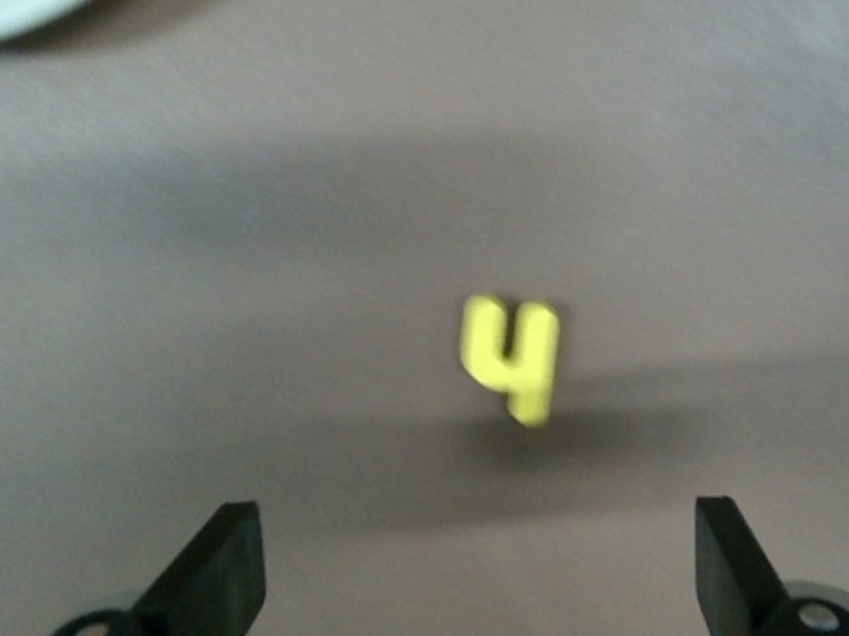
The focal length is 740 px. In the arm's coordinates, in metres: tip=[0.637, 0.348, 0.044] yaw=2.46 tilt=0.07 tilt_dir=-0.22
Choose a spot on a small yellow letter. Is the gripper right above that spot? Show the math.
Small yellow letter: pixel (521, 376)
Going straight down, the gripper lands at: (498, 428)
Error right in the picture: about 0.007 m
Error up in the picture: about 0.017 m
Picture right, in the arm's axes = (cos(yaw), sin(yaw)) = (cos(2.46), sin(2.46)) = (-0.777, 0.630)
Picture up, in the arm's axes = (-sin(yaw), cos(yaw)) = (-0.630, -0.777)
Move = error right * picture right + error up * picture up = 0.007 * (-0.777, 0.630) + 0.017 * (-0.630, -0.777) = (-0.016, -0.009) m
New position = tip + move = (0.637, 0.348) + (-0.016, -0.009) = (0.621, 0.339) m
Distance to move = sqrt((-0.016)^2 + (-0.009)^2) = 0.018 m
Lined up (within 0.02 m)? 0.018 < 0.02, so yes
